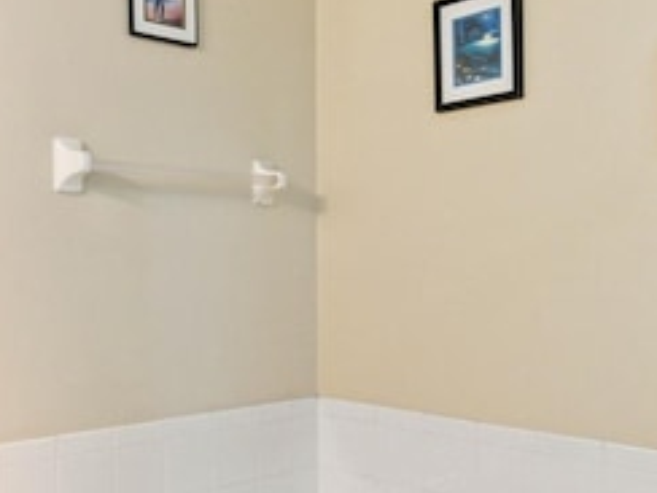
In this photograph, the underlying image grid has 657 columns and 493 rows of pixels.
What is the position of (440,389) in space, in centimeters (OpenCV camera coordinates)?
(26, 35, 207)

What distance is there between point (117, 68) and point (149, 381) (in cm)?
71

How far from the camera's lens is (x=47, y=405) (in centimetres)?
173

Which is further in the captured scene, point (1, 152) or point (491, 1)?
point (491, 1)

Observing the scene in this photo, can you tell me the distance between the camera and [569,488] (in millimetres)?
1833

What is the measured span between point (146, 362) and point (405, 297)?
26.0 inches

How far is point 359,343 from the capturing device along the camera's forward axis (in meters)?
2.26

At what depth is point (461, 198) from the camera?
2.05m

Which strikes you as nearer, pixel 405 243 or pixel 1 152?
pixel 1 152

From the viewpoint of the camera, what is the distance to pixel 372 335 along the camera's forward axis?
222 centimetres

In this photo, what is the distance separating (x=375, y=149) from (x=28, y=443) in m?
1.12

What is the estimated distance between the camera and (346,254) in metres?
2.29

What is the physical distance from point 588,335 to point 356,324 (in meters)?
0.63

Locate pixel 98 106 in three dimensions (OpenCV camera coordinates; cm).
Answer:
(-51, -30, 185)

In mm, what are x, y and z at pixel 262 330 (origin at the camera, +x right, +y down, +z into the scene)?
(-177, 221, 2201)

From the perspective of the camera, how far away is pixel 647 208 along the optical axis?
1.77 m

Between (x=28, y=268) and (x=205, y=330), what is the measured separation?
1.66 feet

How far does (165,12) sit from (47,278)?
2.26 ft

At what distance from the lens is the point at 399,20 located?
2.19 m

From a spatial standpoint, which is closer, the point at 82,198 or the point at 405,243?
the point at 82,198

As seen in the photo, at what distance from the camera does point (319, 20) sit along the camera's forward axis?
2370mm
